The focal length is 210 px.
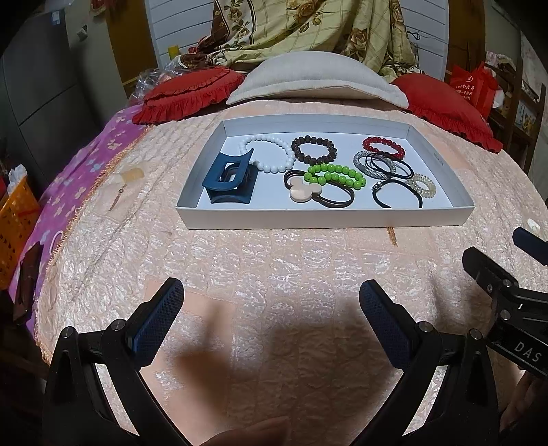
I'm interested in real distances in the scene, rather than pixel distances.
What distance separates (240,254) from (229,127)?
0.236m

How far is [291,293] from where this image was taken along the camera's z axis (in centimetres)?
16.2

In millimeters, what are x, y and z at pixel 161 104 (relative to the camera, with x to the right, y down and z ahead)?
(-288, -315, 432)

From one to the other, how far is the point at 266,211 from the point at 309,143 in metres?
0.167

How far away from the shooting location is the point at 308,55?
40.7 cm

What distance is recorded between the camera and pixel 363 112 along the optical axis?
38.2 cm

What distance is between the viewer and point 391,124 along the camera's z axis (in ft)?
0.954

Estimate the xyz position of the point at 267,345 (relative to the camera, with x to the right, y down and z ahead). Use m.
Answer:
(-0.003, 0.087, 0.136)

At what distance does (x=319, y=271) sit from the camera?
0.171m

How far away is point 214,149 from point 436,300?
337 millimetres

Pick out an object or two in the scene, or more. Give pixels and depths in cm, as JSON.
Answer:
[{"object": "white tray", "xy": [322, 215], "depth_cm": 18.4}, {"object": "bedspread", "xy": [274, 260], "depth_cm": 18.3}]

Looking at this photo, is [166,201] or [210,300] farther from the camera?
[166,201]

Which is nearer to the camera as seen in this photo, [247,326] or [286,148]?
[247,326]

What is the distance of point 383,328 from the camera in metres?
0.075

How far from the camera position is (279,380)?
0.118 m

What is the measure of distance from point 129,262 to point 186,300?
86mm

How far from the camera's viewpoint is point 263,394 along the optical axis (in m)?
0.112

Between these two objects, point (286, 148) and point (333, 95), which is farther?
point (333, 95)
